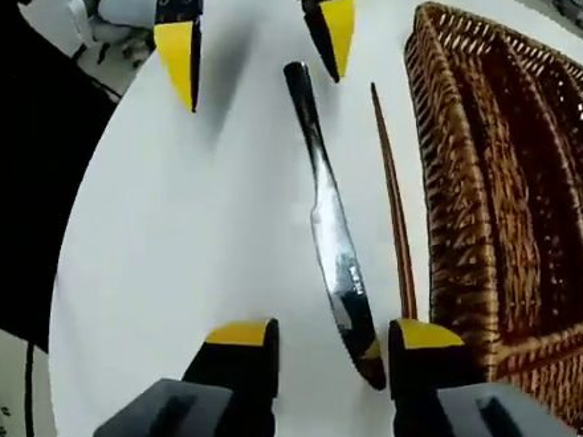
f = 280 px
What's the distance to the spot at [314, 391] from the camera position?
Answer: I'd say 11.7cm.
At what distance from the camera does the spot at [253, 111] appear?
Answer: Maybe 17.9cm.
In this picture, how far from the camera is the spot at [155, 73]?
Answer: The depth is 20.8cm.
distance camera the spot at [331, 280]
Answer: I'd estimate 14.1cm.
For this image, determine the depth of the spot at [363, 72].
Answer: Maybe 19.5cm.
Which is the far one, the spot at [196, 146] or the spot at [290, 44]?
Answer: I think the spot at [290, 44].
